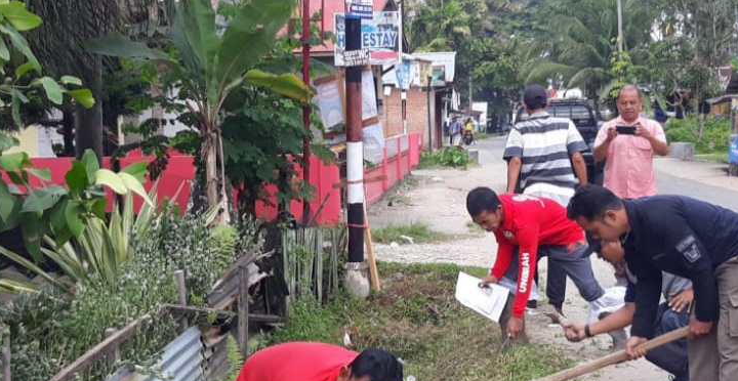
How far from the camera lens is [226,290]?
26.9 feet

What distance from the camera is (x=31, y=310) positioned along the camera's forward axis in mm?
6023

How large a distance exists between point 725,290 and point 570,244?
96.1 inches

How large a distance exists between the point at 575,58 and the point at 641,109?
41242 mm

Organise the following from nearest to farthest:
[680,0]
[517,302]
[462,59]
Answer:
[517,302]
[680,0]
[462,59]

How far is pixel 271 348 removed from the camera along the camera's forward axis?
176 inches

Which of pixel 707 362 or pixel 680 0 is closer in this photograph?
pixel 707 362

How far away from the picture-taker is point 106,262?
7292mm

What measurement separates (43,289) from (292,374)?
9.78 feet

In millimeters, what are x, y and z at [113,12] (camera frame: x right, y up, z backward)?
(-2135, 1482, -9516)

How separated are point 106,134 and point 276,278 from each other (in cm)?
458

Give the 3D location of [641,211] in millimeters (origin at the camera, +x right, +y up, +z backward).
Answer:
(1346, -106, -5642)

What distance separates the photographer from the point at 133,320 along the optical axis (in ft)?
20.6

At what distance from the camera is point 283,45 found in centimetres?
1108

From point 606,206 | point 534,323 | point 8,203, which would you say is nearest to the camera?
point 8,203

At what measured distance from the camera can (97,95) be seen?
33.6ft

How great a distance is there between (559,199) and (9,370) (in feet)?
18.1

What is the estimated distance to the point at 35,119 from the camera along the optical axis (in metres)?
11.3

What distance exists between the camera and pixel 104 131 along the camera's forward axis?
42.5ft

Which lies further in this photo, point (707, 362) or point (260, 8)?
point (260, 8)

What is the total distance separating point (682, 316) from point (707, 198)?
611 inches

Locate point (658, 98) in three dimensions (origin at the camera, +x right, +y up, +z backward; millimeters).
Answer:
(11728, 3700, -46351)

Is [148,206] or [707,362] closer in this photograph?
[707,362]
